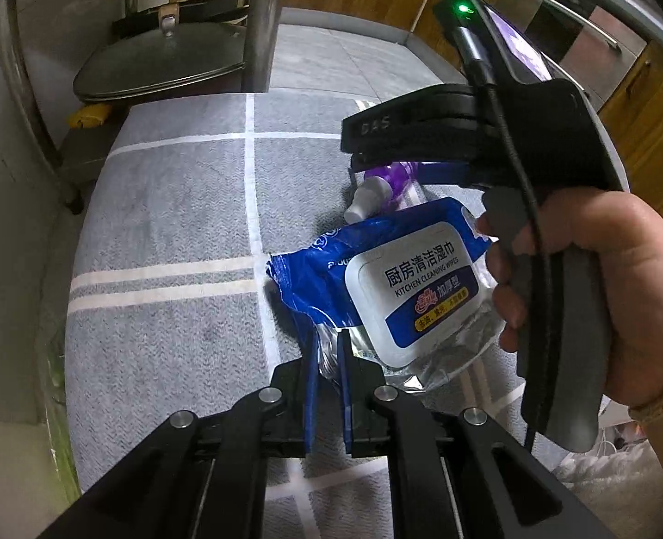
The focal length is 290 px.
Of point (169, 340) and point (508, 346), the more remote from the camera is point (169, 340).
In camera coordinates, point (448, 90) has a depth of 8.4 centimeters.
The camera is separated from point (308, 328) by 13.2 centimeters.
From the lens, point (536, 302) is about 9.2 centimeters away.
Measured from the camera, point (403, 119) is 10.4 centimeters away.
